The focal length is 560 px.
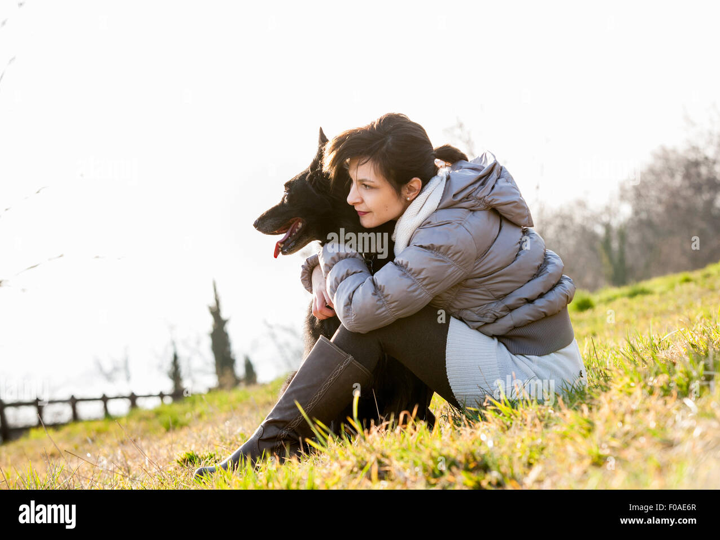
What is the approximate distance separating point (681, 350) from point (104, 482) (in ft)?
8.96

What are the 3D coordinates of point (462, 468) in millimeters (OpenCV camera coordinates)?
(287, 557, 1571)

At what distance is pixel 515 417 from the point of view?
1825 millimetres

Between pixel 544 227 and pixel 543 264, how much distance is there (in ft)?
80.6

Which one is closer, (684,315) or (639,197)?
(684,315)

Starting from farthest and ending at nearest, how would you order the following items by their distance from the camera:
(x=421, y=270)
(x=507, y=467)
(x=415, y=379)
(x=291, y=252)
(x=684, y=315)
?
(x=684, y=315), (x=291, y=252), (x=415, y=379), (x=421, y=270), (x=507, y=467)

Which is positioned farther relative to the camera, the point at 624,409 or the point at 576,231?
the point at 576,231

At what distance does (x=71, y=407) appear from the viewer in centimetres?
1465

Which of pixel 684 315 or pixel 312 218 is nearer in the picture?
pixel 312 218

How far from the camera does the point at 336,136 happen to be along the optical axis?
254 cm

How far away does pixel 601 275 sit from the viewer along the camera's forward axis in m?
29.5

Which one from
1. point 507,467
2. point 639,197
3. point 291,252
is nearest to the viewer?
point 507,467

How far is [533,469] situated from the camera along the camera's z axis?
4.76 feet

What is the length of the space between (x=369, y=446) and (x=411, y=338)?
1.88ft

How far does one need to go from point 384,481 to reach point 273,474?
43 cm

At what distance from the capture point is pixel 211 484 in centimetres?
210

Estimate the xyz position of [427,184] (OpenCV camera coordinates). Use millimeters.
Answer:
(283, -358, 2339)

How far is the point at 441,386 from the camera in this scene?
2.31 metres

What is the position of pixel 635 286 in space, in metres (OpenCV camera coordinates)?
(4.49, 0.26, 9.15)

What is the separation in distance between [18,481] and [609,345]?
327cm

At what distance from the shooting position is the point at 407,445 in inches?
68.9

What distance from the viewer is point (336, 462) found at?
1783 millimetres

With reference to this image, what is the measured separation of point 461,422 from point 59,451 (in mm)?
2107
